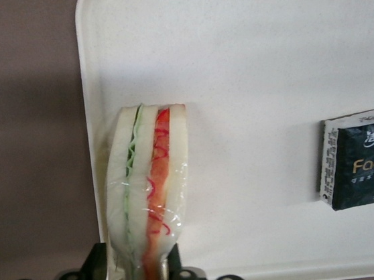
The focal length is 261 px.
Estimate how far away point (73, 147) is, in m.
0.199
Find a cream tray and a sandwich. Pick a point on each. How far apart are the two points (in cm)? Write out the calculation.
Cream tray: pixel (256, 82), depth ≈ 19.5 cm
Sandwich: pixel (149, 169), depth ≈ 13.6 cm
Difference across the image ≈ 9.8 cm
Depth difference = 19.5 - 13.6 = 5.9 cm
Total distance = √(difference across the image² + depth difference²) = √(9.8² + 5.9²) = 11.4 cm
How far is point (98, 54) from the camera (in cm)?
17.7
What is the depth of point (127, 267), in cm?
13.0
